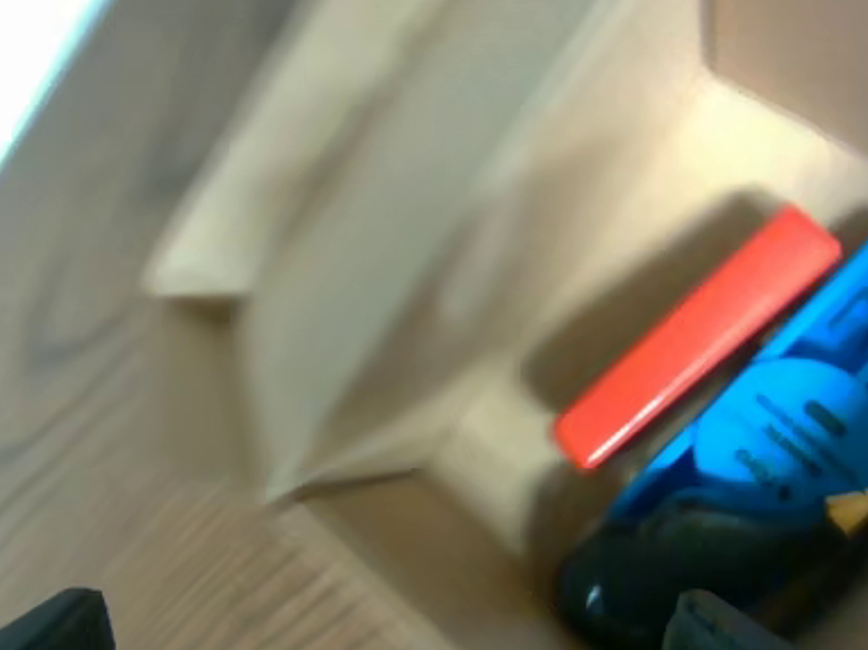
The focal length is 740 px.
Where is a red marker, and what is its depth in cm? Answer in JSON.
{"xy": [787, 255], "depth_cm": 21.3}
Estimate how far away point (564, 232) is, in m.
0.247
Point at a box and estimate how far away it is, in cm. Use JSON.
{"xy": [589, 107], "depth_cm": 20.3}
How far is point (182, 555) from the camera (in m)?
0.338
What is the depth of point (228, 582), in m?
0.327
